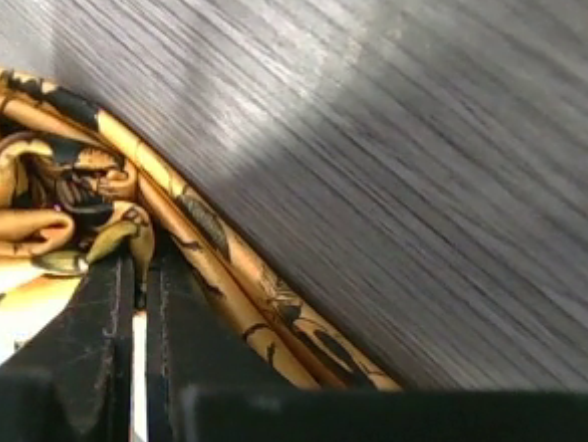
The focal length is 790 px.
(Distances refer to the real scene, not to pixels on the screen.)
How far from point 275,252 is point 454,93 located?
54mm

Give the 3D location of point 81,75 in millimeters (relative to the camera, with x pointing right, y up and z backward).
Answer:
(-37, 26, -133)

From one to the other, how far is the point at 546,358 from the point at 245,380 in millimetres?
32

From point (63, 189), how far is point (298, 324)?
0.159ft

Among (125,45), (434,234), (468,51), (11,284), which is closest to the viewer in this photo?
(468,51)

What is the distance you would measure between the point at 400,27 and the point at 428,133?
1.2 centimetres

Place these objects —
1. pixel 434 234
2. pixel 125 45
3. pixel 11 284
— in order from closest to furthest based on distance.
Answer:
1. pixel 434 234
2. pixel 125 45
3. pixel 11 284

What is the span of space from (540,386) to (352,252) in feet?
0.087

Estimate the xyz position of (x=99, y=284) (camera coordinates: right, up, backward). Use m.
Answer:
(-0.029, -0.009, -0.115)

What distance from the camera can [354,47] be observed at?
3.10 inches

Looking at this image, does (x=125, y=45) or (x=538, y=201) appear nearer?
(x=538, y=201)

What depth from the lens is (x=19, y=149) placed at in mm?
136

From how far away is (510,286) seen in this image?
86 millimetres

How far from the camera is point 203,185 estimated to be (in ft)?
0.410

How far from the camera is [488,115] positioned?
7.2 cm

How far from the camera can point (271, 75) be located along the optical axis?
92 millimetres

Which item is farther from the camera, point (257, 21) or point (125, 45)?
point (125, 45)

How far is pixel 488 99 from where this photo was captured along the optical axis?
0.232 feet

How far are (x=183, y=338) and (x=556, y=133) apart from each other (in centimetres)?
4.9

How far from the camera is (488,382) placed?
10.1 centimetres

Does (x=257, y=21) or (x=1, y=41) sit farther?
(x=1, y=41)

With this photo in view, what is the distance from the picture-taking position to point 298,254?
0.383 feet

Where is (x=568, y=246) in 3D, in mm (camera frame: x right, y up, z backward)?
(24, -2, -76)
